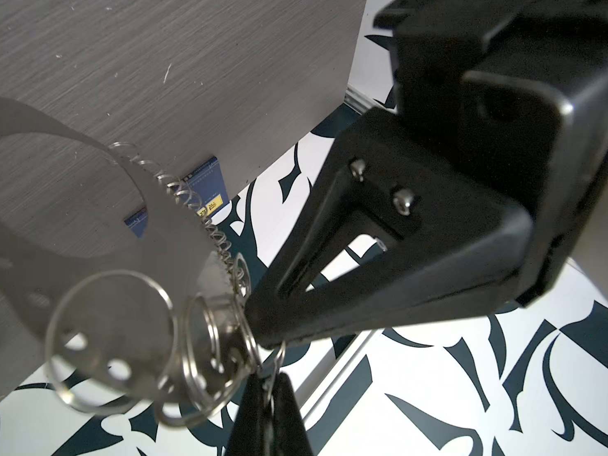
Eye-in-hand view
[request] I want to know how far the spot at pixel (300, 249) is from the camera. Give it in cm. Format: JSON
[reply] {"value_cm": 10.2}
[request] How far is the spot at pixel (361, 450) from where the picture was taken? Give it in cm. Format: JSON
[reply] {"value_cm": 50.9}
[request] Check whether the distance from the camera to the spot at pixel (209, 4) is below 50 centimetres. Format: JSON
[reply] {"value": true}
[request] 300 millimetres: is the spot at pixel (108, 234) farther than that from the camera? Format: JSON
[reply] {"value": true}
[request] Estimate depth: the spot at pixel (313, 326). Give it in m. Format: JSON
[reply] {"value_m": 0.088}
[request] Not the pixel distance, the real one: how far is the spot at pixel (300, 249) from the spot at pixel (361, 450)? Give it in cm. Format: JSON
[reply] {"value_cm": 55.4}
